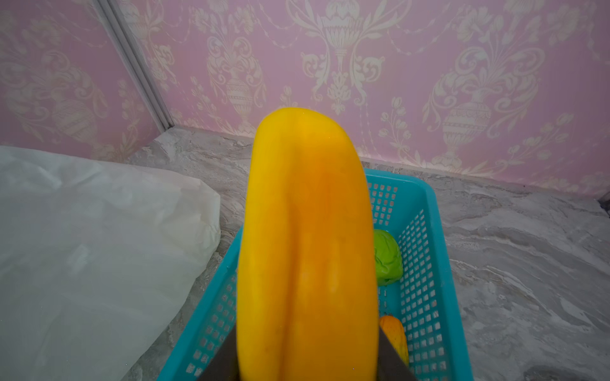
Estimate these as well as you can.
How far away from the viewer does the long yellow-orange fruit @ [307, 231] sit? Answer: 6.2 centimeters
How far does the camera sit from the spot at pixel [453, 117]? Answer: 45.5 centimeters
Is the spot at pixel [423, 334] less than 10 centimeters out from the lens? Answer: Nope
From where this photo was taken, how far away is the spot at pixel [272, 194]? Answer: 6.3 centimeters
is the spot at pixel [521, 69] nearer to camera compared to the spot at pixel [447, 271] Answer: Nope
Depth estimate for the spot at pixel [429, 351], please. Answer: 22.2 centimeters
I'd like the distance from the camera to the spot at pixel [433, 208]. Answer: 30.4 centimeters
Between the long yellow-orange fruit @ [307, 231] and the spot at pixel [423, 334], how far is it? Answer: 26.4 centimeters
